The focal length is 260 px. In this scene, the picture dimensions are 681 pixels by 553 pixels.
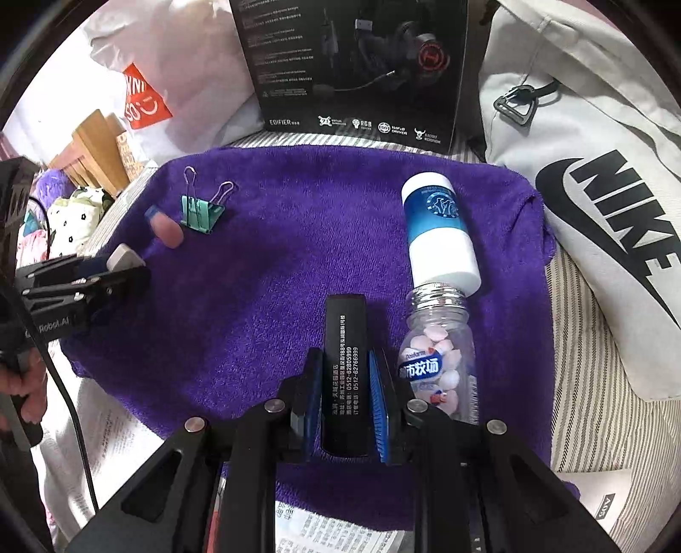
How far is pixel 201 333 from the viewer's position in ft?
0.486

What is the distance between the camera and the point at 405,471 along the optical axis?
102 millimetres

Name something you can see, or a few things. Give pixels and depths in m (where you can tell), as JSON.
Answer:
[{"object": "slim black box", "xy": [344, 340], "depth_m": 0.122}, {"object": "clear candy bottle", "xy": [439, 361]}]

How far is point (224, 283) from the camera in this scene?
16.4cm

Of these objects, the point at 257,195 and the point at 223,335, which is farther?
the point at 257,195

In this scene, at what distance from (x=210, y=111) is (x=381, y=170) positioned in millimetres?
211

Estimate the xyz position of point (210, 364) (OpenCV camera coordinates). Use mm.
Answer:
(-82, 45, 138)

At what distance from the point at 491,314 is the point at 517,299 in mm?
20

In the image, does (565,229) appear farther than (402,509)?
Yes

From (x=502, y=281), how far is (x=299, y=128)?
10.01 inches

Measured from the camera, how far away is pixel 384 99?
189 mm

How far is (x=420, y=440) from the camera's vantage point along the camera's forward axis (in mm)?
62

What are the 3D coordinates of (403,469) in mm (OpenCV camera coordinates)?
(28, 87, 102)

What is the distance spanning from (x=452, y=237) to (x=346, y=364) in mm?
81

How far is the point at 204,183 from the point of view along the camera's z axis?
0.205m

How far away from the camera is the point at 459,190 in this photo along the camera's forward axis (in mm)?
158

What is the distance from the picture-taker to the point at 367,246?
165 millimetres

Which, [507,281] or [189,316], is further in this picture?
[189,316]
